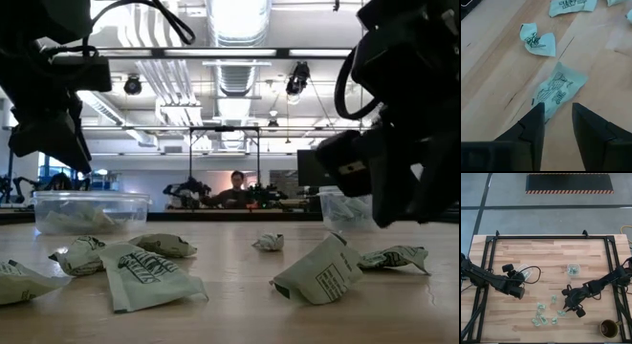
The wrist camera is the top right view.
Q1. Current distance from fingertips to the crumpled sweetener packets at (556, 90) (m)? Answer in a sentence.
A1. From the end effector fingertips to the crumpled sweetener packets at (556, 90) it is 0.031 m.

